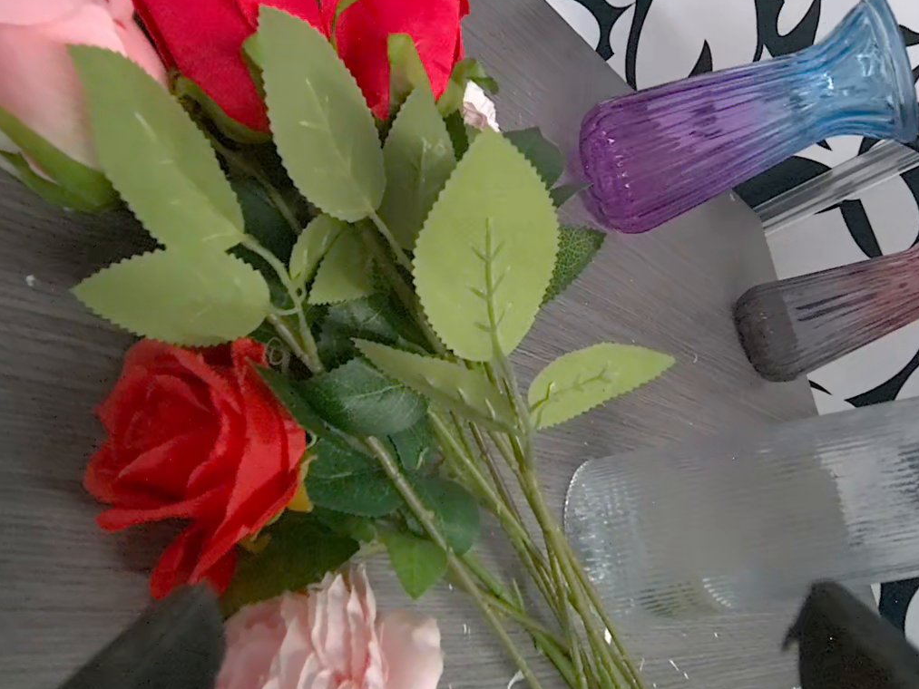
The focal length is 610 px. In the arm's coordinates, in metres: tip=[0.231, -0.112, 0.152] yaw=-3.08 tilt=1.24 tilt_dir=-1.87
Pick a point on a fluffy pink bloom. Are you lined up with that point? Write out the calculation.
Fluffy pink bloom: at (329, 674)
Spot straight below the gripper: (135, 683)
Offset right in the image ≈ 0.030 m
Offset up in the image ≈ 0.000 m
Image right, in the arm's axes = (cos(yaw), sin(yaw)) = (cos(-3.08), sin(-3.08)) = (-0.998, -0.062)
Image up, in the arm's axes = (-sin(yaw), cos(yaw)) = (0.062, -0.998)
Move = offset right × image right + offset up × image up = 0.030 × (-0.998, -0.062) + 0.000 × (0.062, -0.998) = (-0.030, -0.002) m
New position = tip + move = (0.231, -0.112) + (-0.030, -0.002) = (0.201, -0.114) m
Length of the move = √((-0.030)² + (-0.002)²) = 0.030 m
Lined up (within 0.02 m)? 0.030 ≥ 0.02, so no
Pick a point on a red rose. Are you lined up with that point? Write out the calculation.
Red rose: at (197, 455)
Spot straight below the gripper: (135, 683)
Offset right in the image ≈ -0.017 m (measured parallel to the ground, though from here the point appears right of the landing spot)
Offset up in the image ≈ 0.046 m
Image right, in the arm's axes = (cos(yaw), sin(yaw)) = (cos(-3.08), sin(-3.08)) = (-0.998, -0.062)
Image up, in the arm's axes = (-sin(yaw), cos(yaw)) = (0.062, -0.998)
Move = offset right × image right + offset up × image up = -0.017 × (-0.998, -0.062) + 0.046 × (0.062, -0.998) = (0.020, -0.045) m
New position = tip + move = (0.231, -0.112) + (0.020, -0.045) = (0.251, -0.157) m
Length of the move = √(0.020² + (-0.045)²) = 0.049 m
Lined up (within 0.02 m)? 0.049 ≥ 0.02, so no
